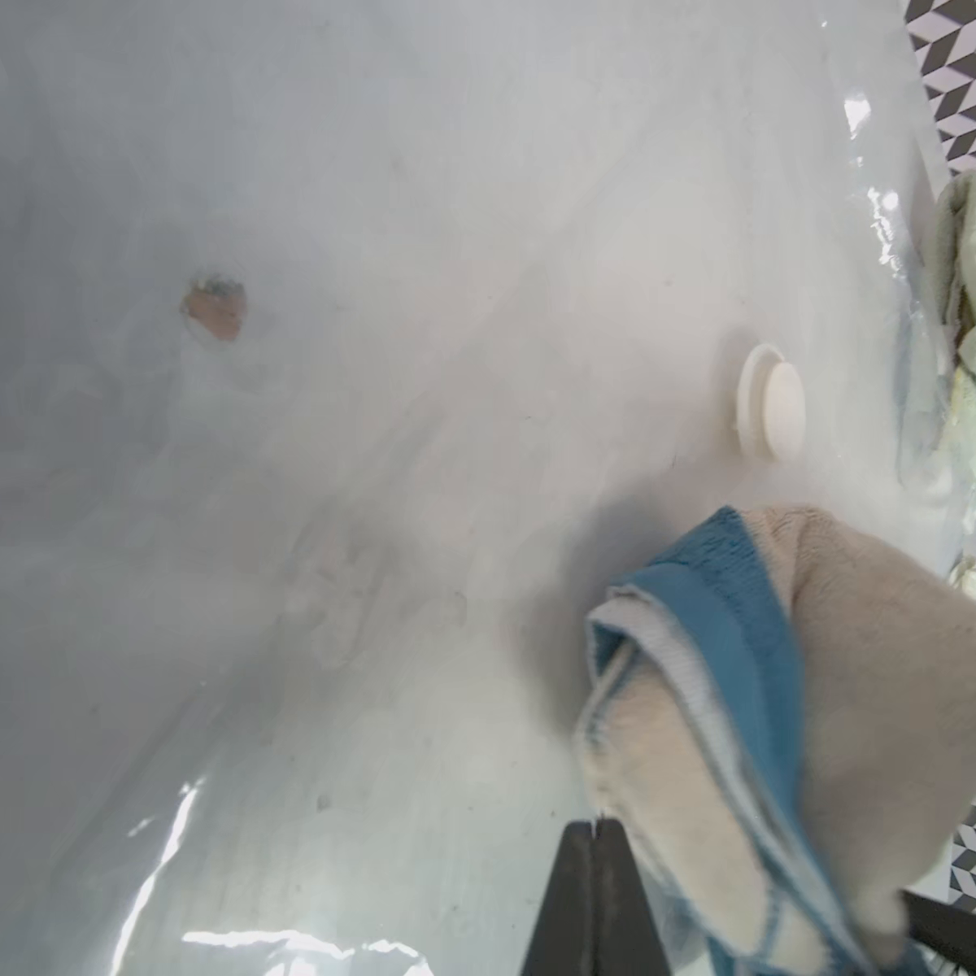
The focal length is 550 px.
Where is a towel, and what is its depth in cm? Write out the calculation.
Location: (792, 726)
Endpoints: (594, 677), (965, 812)
Apparent size = √((965 - 594)² + (812 - 677)²) = 395 px
Real size ≈ 11.1 cm
Depth = focal length · real size / apparent size = 550 · 11.1 / 395 = 15.5 cm
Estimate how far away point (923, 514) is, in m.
0.492
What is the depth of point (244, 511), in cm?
11.2
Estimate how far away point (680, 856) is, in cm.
14.3
